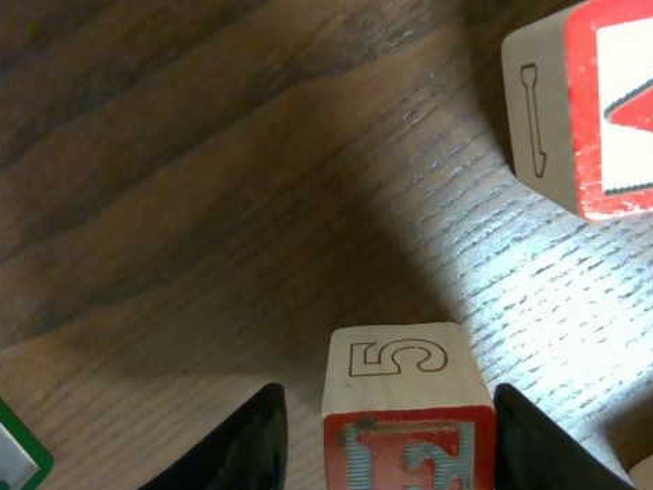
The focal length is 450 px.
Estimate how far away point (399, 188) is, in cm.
9.4
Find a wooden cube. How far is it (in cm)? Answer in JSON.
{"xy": [409, 404], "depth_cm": 7.8}
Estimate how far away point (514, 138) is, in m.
0.088
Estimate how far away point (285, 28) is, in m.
0.084
